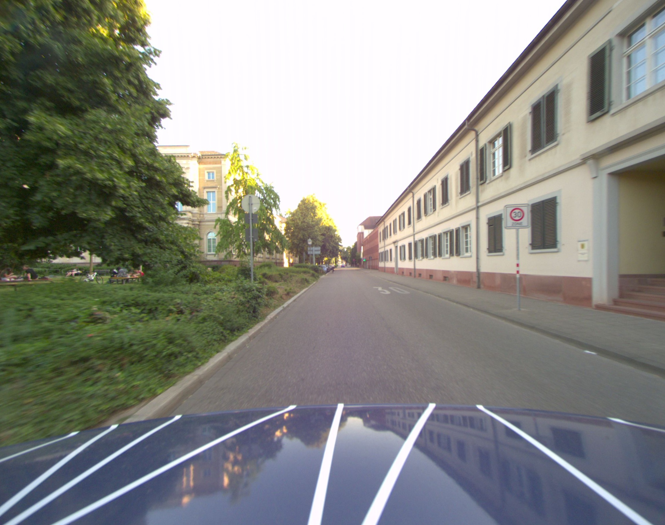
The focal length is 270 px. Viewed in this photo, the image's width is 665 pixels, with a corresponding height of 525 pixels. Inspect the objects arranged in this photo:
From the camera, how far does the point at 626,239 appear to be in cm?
658

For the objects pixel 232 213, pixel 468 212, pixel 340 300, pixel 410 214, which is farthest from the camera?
pixel 232 213

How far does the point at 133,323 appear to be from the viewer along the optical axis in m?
5.44

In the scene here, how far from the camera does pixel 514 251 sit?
10.3 m

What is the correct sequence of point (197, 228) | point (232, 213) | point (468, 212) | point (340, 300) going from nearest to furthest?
point (340, 300) → point (468, 212) → point (197, 228) → point (232, 213)

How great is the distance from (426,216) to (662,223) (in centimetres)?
1450

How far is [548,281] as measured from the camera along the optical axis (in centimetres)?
852

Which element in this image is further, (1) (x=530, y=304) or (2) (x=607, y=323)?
(1) (x=530, y=304)

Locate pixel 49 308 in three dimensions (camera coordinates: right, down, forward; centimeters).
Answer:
(-531, 87, 524)

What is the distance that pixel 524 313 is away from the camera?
7.59 metres

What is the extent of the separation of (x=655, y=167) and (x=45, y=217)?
14457mm

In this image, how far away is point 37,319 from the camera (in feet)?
15.2

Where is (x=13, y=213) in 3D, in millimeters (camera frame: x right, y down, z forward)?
(-7606, -1169, 6750)

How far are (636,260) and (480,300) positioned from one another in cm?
445

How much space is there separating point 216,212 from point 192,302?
39522mm

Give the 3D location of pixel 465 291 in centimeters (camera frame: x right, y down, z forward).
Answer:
(671, 146, 1336)

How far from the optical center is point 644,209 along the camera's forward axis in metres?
6.57

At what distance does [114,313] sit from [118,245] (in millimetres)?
2846

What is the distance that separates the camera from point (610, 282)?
259 inches

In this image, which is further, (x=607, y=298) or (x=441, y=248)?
(x=441, y=248)

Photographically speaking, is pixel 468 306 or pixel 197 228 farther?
pixel 197 228

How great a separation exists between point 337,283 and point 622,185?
56.9 feet

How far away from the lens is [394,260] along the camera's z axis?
33868mm
